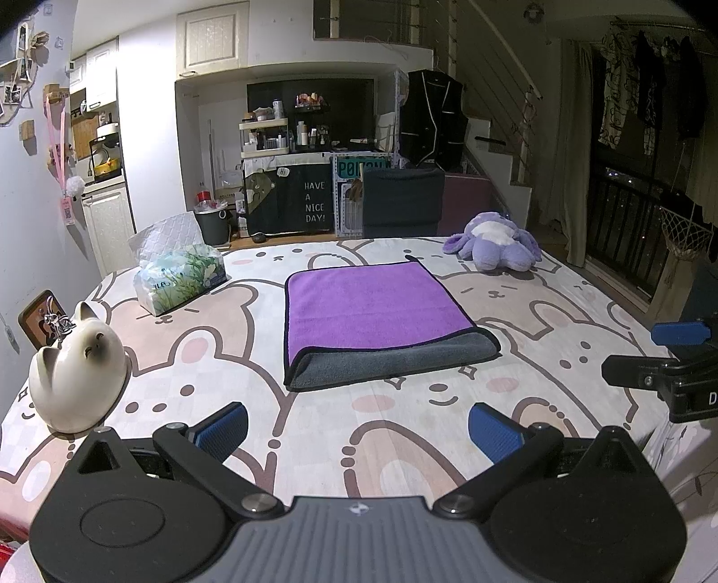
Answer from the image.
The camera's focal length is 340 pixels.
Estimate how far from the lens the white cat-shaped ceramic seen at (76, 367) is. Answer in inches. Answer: about 11.6 in
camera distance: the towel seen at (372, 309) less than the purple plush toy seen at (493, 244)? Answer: yes
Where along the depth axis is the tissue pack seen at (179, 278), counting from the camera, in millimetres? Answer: about 536 mm
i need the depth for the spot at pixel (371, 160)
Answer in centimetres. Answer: about 204.3 cm
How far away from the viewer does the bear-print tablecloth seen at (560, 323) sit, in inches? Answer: about 20.5 in
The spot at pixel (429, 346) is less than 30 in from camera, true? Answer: yes
